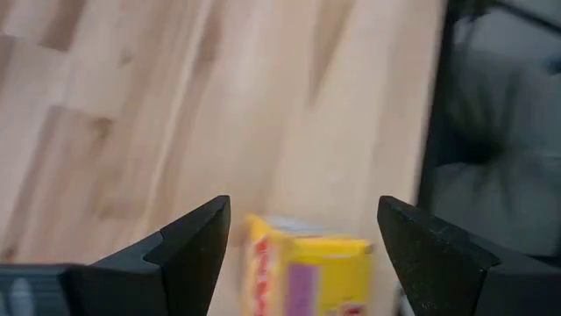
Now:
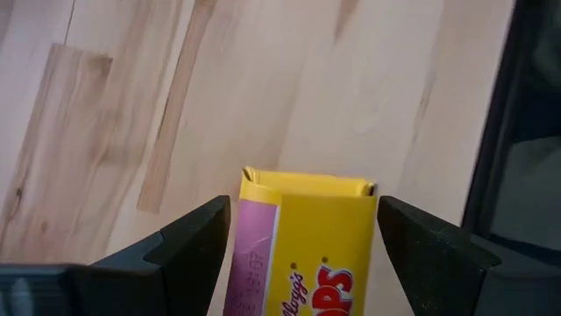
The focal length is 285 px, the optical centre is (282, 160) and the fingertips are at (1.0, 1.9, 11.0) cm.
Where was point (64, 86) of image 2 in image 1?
[62, 146]
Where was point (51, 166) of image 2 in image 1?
[48, 222]
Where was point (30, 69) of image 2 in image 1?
[25, 130]
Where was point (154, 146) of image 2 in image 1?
[154, 201]
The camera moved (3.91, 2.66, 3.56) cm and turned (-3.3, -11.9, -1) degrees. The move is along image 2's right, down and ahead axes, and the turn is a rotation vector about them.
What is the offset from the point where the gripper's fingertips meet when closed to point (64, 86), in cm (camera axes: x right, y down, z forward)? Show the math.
In image 1: (62, 146)
Lens distortion: small
Without the rotation = (62, 146) rotated by (3.3, 11.9, 1) degrees = (144, 129)
Shift in x = 144 − 64 = 80 px
Pixels from centre = 144 − 282 = -138 px
Depth = (focal length × move right − pixels from centre × move ahead) ÷ shift = (285 × 3.91 − (-138) × 3.56) ÷ 80 = (1114.35 − (-491.28)) ÷ 80 = 1605.63 ÷ 80 = 20.1 cm
Right of the camera ≈ -15.6 cm
Down from the camera ≈ -5.3 cm
Offset = (right, down, depth) − fingertips = (-15.6, -5.3, 20.1) − (1.0, 1.9, 11.0) = (-16.6, -7.2, 9.1) cm
Would the fingertips close on that exact spot? no
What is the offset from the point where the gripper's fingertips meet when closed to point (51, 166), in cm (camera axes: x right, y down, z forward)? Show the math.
In image 1: (48, 222)
Lens distortion: small
Without the rotation = (48, 222) rotated by (3.3, 11.9, 1) degrees = (135, 195)
Shift in x = 135 − 51 = 84 px
Pixels from centre = 135 − 282 = -147 px
Depth = (focal length × move right − pixels from centre × move ahead) ÷ shift = (285 × 3.91 − (-147) × 3.56) ÷ 84 = (1114.35 − (-523.32)) ÷ 84 = 1637.67 ÷ 84 = 19.5 cm
Right of the camera ≈ -16.1 cm
Down from the camera ≈ 0.4 cm
Offset = (right, down, depth) − fingertips = (-16.1, 0.4, 19.5) − (1.0, 1.9, 11.0) = (-17.1, -1.5, 8.5) cm
Would the fingertips close on that exact spot? no
